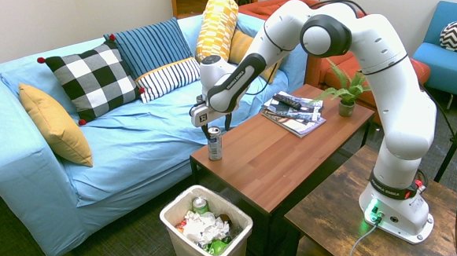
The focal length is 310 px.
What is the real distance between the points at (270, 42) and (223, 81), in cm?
22.0
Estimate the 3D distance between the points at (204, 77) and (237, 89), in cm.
16.8
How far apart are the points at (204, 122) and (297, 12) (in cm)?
55.0
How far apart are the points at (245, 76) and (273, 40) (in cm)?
13.1
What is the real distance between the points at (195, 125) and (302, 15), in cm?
56.3
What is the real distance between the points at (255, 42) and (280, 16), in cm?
10.6
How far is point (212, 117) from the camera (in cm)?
118.0
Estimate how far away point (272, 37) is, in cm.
84.9
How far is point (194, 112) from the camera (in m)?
1.12
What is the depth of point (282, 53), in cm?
88.1
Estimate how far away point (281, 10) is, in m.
0.82
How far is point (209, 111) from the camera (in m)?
1.16
